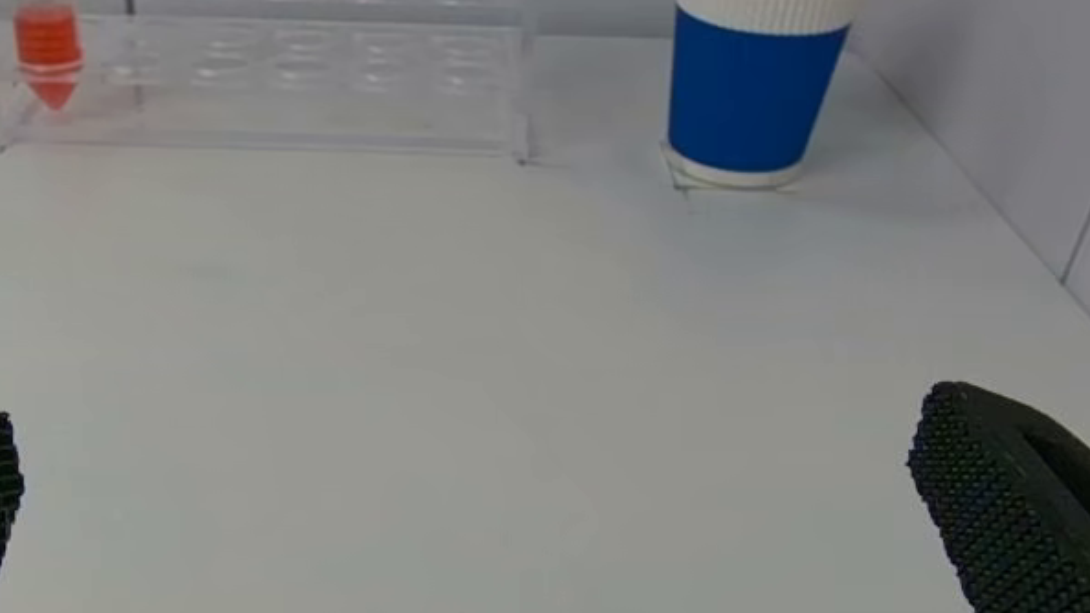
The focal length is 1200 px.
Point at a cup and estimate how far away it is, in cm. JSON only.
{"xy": [760, 10], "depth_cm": 45.3}
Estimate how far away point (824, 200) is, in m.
0.502
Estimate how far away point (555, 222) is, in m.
0.478
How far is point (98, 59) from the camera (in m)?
0.559
